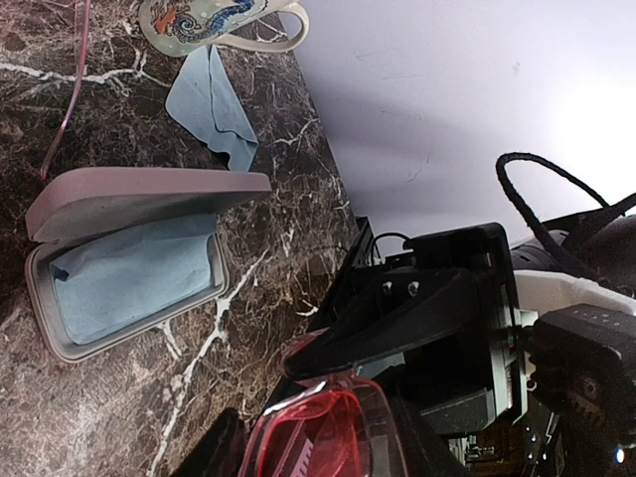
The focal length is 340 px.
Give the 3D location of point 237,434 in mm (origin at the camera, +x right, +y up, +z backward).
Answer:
(-20, -53, -81)

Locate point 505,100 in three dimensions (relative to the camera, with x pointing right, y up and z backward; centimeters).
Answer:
(37.4, 26.6, -54.2)

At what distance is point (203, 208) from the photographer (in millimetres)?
232

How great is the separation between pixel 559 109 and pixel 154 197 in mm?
702

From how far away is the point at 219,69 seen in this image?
344 mm

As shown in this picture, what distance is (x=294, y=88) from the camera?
529mm

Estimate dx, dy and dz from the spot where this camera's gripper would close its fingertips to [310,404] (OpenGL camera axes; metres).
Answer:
(-0.002, -0.001, -0.012)

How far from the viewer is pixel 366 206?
733 mm

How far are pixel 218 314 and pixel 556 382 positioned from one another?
0.257 m

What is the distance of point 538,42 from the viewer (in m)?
0.468

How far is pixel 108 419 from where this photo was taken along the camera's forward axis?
0.556 feet

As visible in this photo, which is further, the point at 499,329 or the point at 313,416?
the point at 499,329

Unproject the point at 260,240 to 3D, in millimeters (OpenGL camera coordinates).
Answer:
(-53, -1, -368)

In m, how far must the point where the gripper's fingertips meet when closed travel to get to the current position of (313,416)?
0.010

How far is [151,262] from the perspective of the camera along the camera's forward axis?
0.223 meters

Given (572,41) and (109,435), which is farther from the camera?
(572,41)

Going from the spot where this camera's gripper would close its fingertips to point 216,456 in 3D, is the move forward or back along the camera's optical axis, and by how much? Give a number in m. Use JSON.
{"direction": "back", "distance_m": 0.027}

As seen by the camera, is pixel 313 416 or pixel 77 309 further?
pixel 77 309

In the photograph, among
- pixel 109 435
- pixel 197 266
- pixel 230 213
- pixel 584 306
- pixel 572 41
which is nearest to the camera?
pixel 584 306

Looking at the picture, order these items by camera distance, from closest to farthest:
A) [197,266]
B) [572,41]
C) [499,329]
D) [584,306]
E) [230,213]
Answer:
[584,306] → [499,329] → [197,266] → [230,213] → [572,41]

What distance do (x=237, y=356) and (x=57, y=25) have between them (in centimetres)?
31.7

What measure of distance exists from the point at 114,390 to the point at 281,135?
37.9 cm

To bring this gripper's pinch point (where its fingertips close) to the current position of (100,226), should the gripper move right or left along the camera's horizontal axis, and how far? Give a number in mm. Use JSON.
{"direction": "left", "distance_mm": 119}

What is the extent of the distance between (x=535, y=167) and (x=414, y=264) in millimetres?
585

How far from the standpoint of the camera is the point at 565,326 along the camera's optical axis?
83mm

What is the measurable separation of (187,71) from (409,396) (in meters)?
0.332

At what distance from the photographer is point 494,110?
55.8 centimetres
